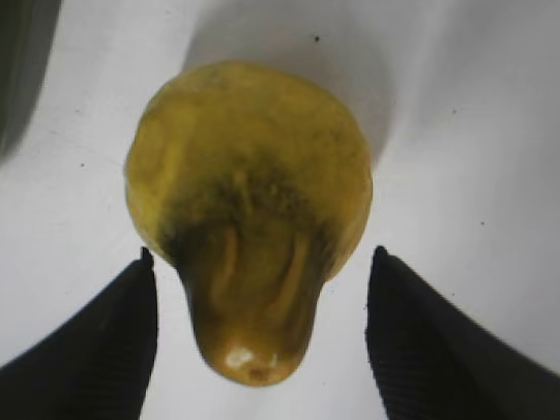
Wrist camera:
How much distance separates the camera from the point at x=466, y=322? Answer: Approximately 0.091 meters.
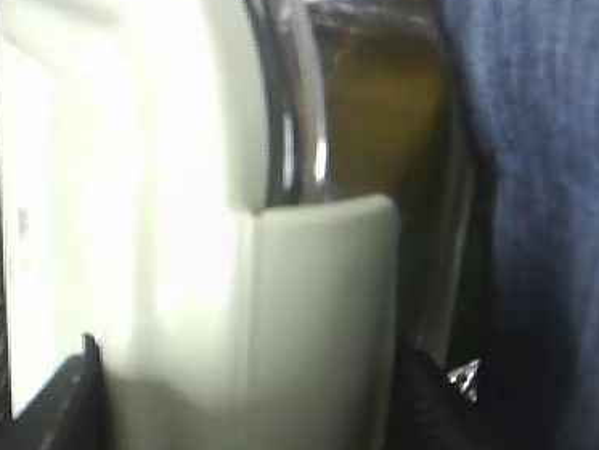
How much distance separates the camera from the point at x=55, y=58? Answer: Approximately 0.104 meters.
